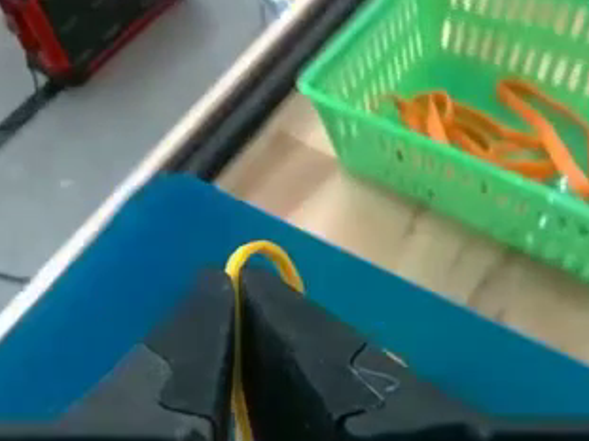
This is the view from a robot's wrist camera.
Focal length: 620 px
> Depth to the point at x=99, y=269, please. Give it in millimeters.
219mm
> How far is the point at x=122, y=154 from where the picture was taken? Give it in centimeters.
141.0cm
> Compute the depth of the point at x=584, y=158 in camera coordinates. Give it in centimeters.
29.5cm
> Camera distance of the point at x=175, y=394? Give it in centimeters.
6.2cm
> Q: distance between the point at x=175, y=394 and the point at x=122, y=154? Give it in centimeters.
141.7cm
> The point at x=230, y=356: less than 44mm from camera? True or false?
false
